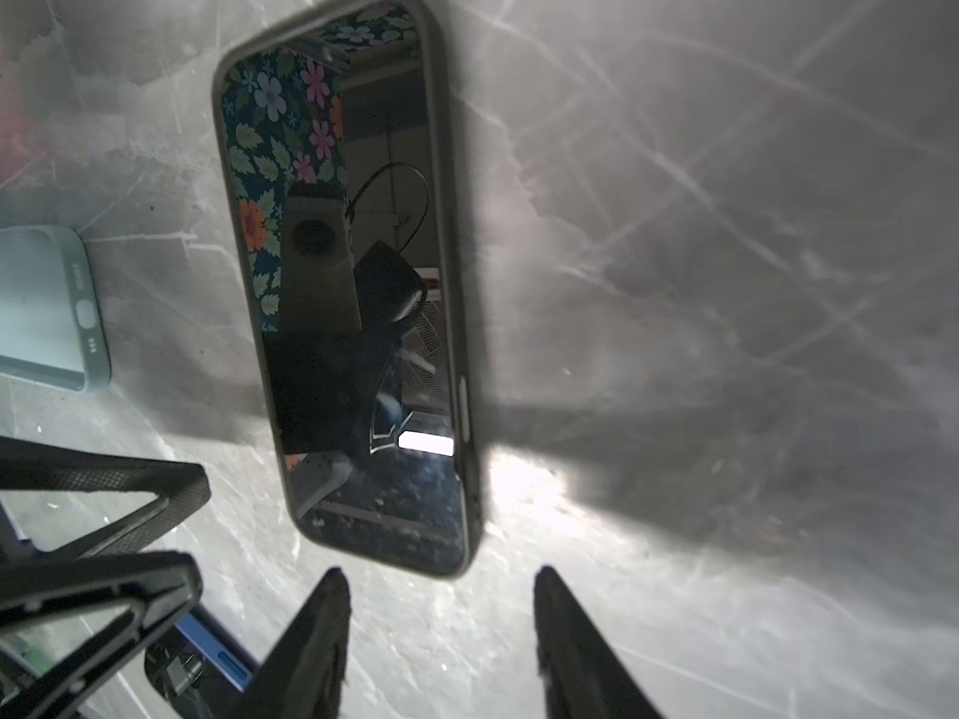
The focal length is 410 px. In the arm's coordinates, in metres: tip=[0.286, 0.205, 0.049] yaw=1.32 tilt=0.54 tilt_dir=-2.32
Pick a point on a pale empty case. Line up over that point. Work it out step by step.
Pale empty case: at (21, 304)
Where the gripper would land: (482, 509)
Gap right in the image ≈ -0.259 m
Gap up in the image ≈ 0.047 m
Image right, in the arm's axes = (cos(yaw), sin(yaw)) = (cos(1.32), sin(1.32)) = (0.248, 0.969)
Image up, in the arm's axes = (-sin(yaw), cos(yaw)) = (-0.969, 0.248)
Move = gap right · image right + gap up · image up = -0.259 · (0.248, 0.969) + 0.047 · (-0.969, 0.248) = (-0.110, -0.239) m
Target = tip + move = (0.286, 0.205) + (-0.110, -0.239) = (0.176, -0.034) m
Length of the move = √((-0.110)² + (-0.239)²) = 0.263 m
Lined up before moving (within 0.02 m)? 0.263 ≥ 0.02, so no
